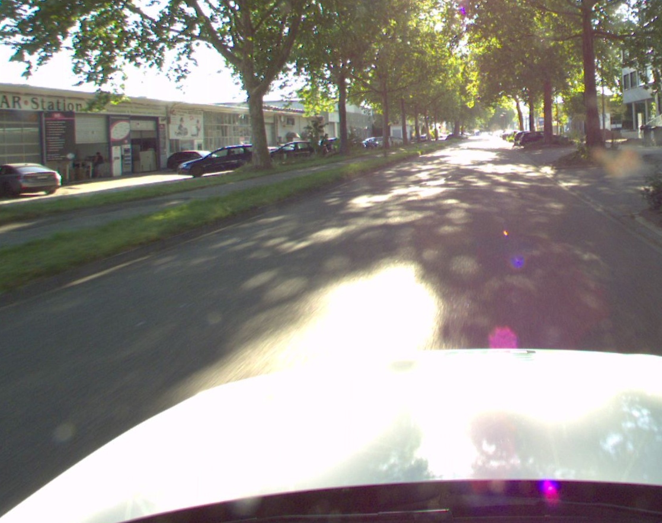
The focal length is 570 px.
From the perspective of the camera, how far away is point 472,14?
75.5ft

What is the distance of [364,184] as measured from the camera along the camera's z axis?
1953 centimetres

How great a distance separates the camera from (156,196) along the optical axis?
16518mm

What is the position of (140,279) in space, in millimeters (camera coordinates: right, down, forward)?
(-2066, 122, 7611)

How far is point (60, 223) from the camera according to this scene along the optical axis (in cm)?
1183

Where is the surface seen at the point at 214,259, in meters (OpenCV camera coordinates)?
(-1.45, -0.09, 8.51)

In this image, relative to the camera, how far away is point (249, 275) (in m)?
7.14

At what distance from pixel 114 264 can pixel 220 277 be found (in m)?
2.45

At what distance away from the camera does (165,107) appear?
47537 mm

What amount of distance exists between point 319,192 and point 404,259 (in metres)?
10.9

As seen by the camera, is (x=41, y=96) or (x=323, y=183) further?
(x=41, y=96)

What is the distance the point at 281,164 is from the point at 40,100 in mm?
14383

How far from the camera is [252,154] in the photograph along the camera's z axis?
26.9m

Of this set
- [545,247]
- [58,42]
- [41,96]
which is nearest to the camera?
[545,247]

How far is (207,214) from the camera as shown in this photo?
1187 centimetres

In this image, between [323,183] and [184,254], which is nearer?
[184,254]

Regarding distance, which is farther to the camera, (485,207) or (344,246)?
(485,207)

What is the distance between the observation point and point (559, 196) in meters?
12.7

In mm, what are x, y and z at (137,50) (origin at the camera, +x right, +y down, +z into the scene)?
(-8192, -9145, 26669)

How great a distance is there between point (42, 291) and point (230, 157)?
25185 millimetres

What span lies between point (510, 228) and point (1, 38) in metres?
19.1

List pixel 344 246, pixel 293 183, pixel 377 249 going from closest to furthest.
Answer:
pixel 377 249 < pixel 344 246 < pixel 293 183

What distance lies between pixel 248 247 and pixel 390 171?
56.6 feet
